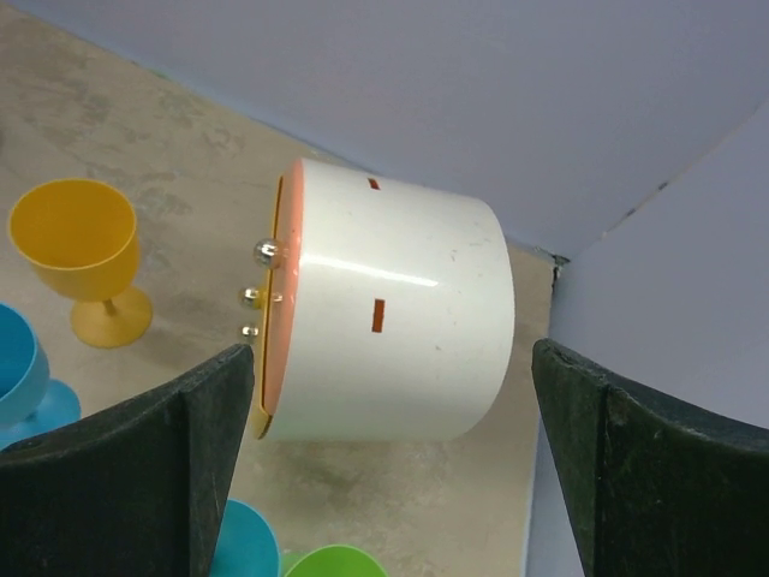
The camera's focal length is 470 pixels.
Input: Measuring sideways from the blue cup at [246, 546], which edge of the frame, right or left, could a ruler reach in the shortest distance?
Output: left
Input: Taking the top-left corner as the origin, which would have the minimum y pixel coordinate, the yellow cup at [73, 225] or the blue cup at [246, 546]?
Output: the yellow cup
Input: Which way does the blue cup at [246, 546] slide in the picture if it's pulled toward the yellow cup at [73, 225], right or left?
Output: left
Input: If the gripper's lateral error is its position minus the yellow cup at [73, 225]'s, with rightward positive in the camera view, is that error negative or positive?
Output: positive
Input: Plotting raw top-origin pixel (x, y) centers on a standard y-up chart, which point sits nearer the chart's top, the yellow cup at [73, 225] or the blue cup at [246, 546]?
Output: the blue cup
